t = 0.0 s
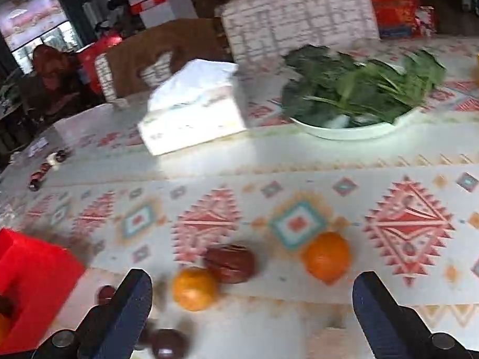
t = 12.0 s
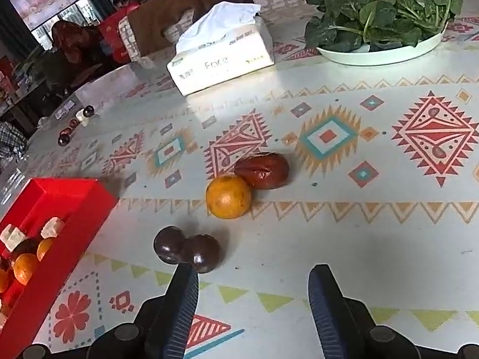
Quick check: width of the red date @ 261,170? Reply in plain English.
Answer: The red date @ 261,170 has a width of 2.7 cm.
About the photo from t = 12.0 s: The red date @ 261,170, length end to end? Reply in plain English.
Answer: In real life, the red date @ 261,170 is about 4.3 cm long.
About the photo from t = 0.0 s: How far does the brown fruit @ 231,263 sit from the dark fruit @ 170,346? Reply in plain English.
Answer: Measured in 3D, the distance from the dark fruit @ 170,346 to the brown fruit @ 231,263 is 7.3 cm.
